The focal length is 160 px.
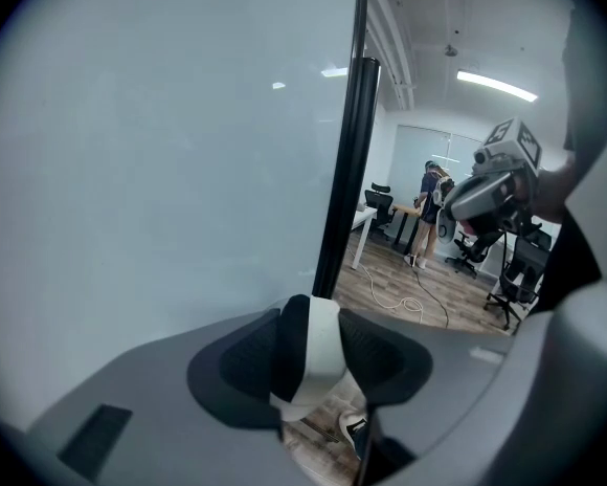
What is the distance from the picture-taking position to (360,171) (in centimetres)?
13.5

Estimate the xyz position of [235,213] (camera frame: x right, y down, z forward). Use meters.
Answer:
(-0.030, -0.013, 0.066)

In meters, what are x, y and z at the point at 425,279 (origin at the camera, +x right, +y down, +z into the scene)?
(1.670, 0.520, 1.850)

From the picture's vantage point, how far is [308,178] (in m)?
0.097

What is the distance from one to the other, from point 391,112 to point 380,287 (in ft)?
10.484

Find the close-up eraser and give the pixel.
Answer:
(309,353)

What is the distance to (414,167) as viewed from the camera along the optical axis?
8.051ft

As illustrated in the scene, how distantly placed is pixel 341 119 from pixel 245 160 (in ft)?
0.300

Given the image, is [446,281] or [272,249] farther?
[446,281]

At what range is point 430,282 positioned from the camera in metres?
1.802

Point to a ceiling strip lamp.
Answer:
(495,84)

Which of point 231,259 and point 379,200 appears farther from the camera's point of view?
point 379,200

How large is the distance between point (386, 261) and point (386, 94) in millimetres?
3067

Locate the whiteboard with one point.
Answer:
(155, 174)

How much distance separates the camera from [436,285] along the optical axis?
5.752 feet

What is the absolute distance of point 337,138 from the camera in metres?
0.107

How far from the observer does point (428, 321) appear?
125.1 centimetres

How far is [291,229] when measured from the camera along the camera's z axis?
0.102 m

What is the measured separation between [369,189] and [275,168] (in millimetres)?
3081

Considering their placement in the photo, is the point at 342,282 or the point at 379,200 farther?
the point at 379,200
